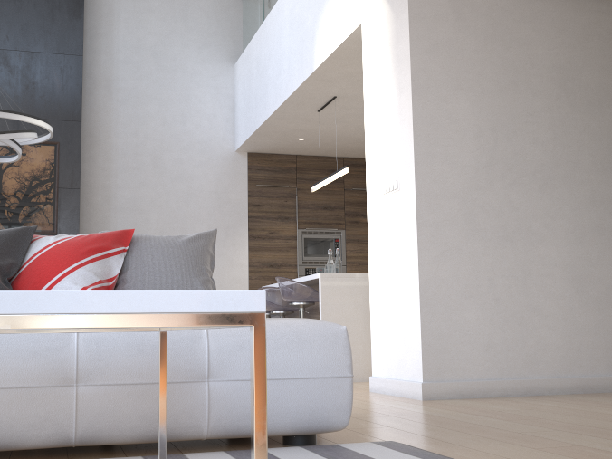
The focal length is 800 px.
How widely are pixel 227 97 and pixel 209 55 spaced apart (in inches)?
21.1

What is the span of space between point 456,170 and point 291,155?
4961 millimetres

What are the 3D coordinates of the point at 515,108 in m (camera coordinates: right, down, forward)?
(1.29, -0.74, 4.94)

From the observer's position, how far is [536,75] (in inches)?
197

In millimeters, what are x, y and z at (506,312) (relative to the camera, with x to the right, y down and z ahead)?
(1176, 488, 4738)

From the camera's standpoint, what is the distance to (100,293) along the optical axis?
3.65ft

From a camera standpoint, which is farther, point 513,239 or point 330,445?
point 513,239

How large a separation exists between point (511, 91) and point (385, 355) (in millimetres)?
1808

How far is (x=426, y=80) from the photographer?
4.78 metres

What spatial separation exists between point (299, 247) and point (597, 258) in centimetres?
485

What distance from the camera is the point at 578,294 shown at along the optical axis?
4901 mm

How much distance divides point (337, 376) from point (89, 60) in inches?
283

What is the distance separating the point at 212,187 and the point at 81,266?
6.13 m

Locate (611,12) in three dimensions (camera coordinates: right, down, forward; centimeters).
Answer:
(199, -142, 526)

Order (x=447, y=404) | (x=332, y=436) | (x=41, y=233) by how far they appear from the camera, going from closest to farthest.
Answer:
(x=332, y=436), (x=447, y=404), (x=41, y=233)

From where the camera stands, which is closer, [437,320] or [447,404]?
[447,404]

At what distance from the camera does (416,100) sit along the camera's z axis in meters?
4.74

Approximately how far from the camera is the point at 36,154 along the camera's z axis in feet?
27.4

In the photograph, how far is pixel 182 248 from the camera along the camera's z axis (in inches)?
133

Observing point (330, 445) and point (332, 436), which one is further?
point (332, 436)

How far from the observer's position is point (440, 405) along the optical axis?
166 inches

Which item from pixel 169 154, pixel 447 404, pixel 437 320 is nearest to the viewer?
pixel 447 404

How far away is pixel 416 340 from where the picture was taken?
4.60 m
